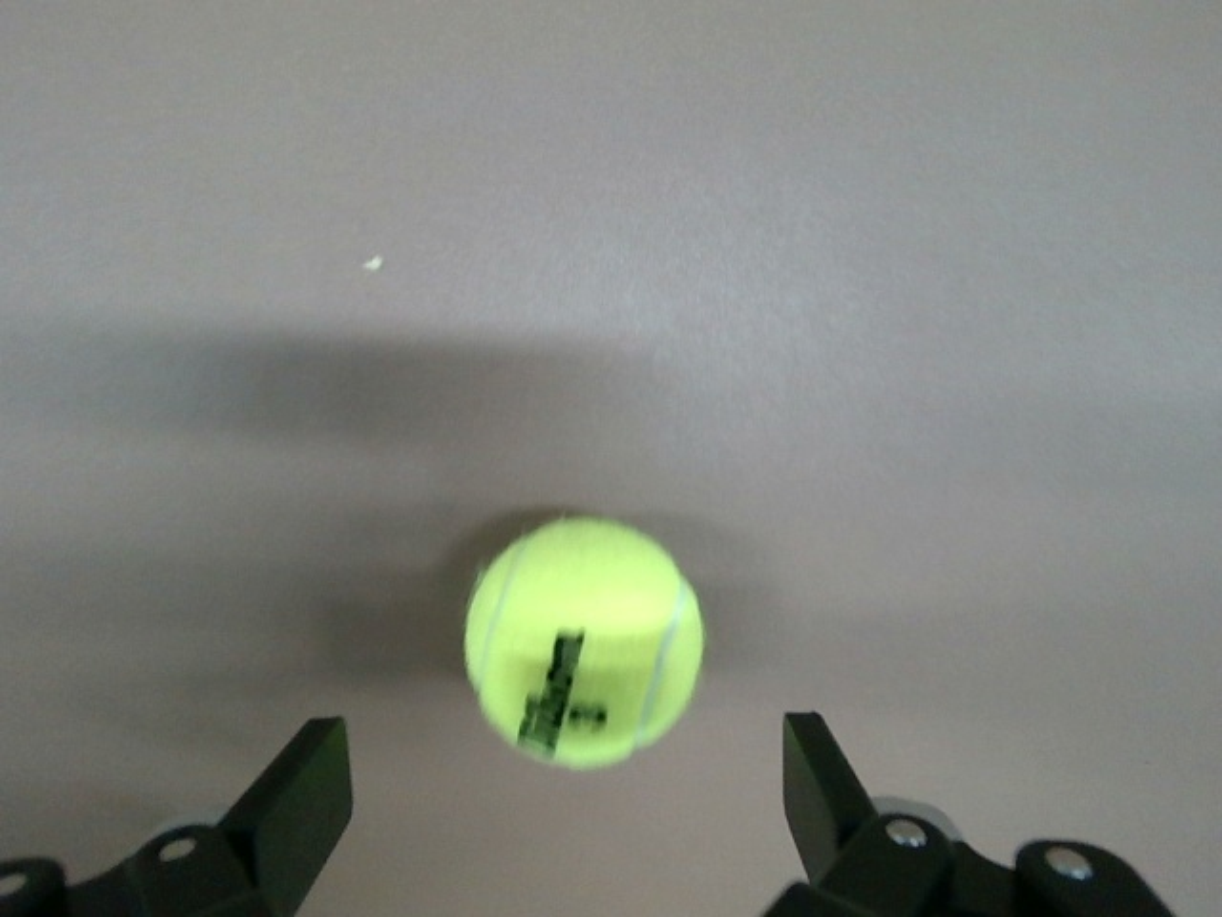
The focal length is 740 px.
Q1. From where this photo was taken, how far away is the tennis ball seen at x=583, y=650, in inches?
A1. 7.5 in

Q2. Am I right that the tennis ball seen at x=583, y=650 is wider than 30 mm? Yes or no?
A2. Yes

